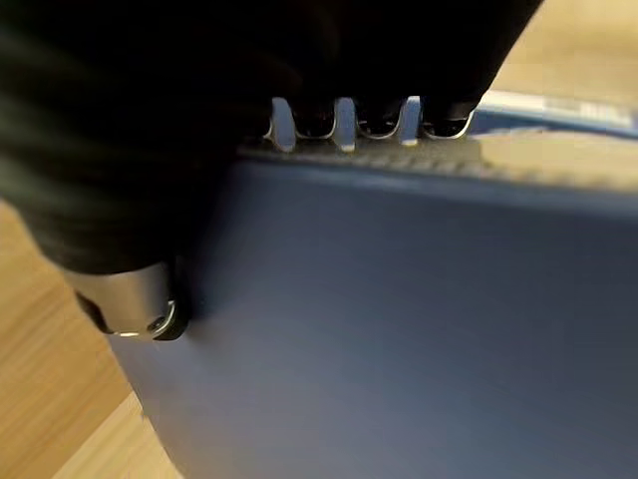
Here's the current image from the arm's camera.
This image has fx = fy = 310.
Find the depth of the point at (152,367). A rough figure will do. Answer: ~14 cm
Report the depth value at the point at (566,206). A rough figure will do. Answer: ~6 cm
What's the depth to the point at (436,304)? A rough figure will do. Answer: ~8 cm
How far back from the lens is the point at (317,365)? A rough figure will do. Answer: ~9 cm
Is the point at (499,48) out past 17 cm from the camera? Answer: nope
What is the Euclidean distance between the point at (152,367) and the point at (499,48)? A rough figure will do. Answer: ~16 cm
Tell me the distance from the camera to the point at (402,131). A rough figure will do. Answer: ~9 cm
